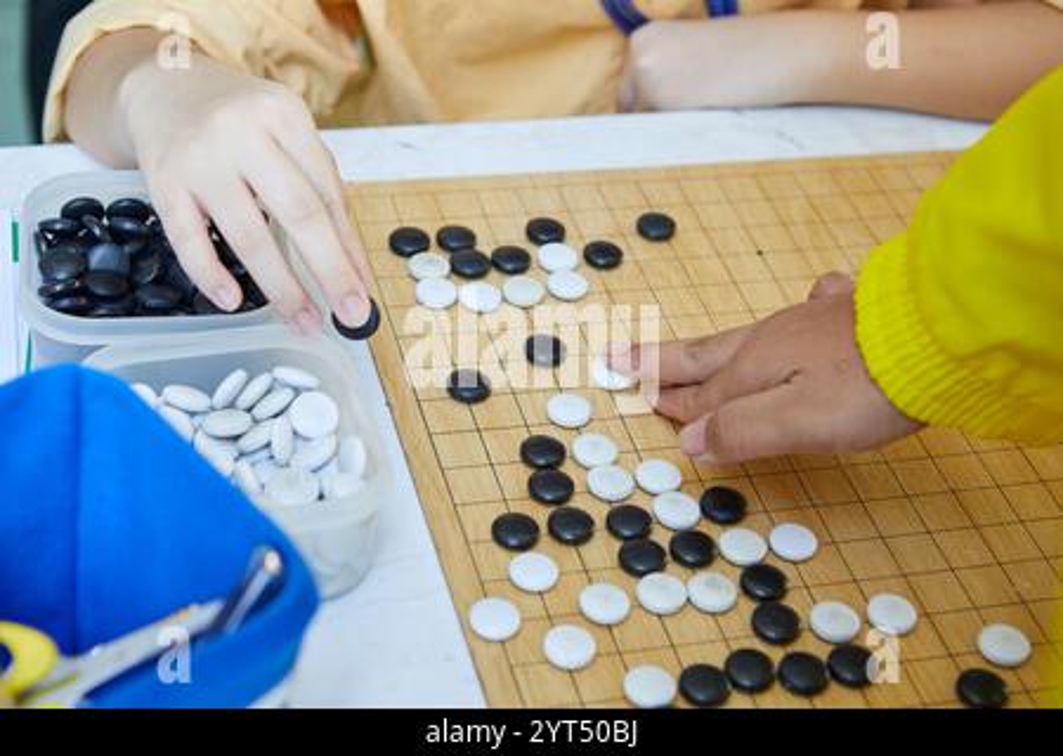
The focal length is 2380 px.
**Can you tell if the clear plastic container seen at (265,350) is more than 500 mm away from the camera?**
Yep.

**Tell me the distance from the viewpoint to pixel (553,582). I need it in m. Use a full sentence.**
In camera coordinates, pixel (553,582) has a depth of 1.007 m.

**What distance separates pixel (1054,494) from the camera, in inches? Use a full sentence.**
Seen from the camera, pixel (1054,494) lies at a depth of 43.0 in.

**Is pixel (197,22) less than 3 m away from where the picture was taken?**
Yep.

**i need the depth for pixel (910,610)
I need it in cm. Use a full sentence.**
Pixel (910,610) is at a depth of 101.4 cm.

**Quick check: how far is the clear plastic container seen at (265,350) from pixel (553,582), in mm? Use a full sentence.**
Measured point to point, the clear plastic container seen at (265,350) and pixel (553,582) are 166 mm apart.

